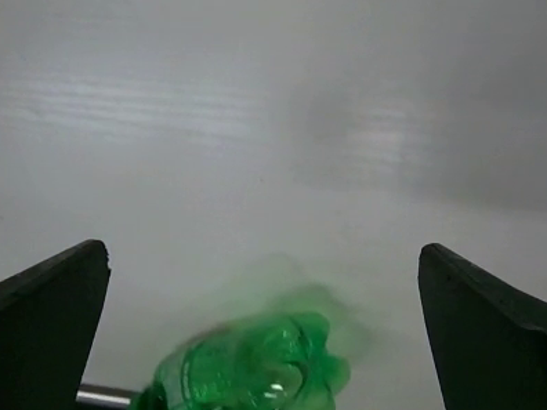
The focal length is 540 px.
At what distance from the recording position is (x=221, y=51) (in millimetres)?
232

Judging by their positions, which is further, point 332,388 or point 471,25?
point 332,388

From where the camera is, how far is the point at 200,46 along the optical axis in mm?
232

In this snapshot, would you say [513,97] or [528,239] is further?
[528,239]

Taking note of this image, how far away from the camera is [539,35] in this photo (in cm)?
20.8

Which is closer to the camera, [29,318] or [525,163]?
[29,318]

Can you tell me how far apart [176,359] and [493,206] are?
0.193 m

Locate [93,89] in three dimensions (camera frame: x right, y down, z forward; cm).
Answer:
(-8.4, -5.4, 25.2)

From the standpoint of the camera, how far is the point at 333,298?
0.304 m

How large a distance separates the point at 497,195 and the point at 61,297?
0.660ft

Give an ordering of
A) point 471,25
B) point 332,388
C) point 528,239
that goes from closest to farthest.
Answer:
point 471,25 → point 528,239 → point 332,388

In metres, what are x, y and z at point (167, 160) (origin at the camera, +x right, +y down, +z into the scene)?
(-0.052, -0.022, 0.268)

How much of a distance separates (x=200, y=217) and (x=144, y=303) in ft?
0.257

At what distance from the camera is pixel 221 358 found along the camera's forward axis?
293 mm

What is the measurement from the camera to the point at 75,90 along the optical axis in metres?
0.253

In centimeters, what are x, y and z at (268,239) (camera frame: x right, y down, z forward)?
(-0.2, 1.8, 28.7)

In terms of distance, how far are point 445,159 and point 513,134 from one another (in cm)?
3.0

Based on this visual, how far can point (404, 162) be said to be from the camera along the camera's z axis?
0.249m

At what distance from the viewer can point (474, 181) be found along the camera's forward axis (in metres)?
0.249

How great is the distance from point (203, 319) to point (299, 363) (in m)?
0.077

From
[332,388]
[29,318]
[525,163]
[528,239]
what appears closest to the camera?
[29,318]

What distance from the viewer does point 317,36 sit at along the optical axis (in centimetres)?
22.2

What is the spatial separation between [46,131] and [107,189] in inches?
1.63
